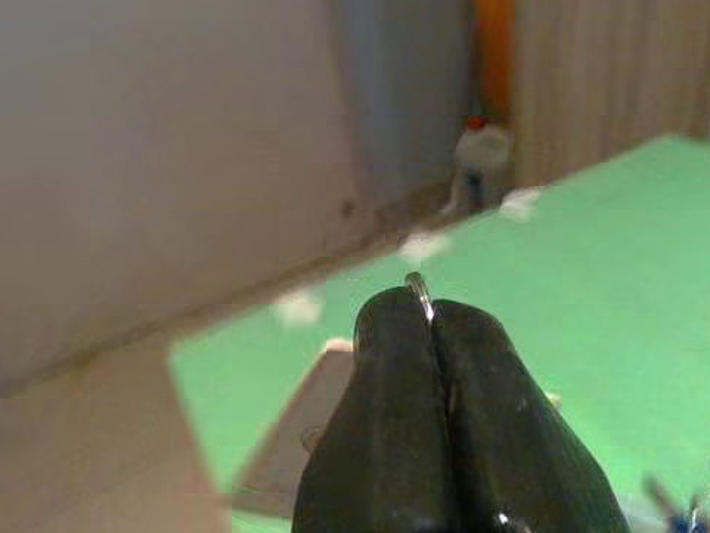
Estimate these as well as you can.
how far past the point at (638, 508) is the point at (573, 108), depth-wise
649 millimeters
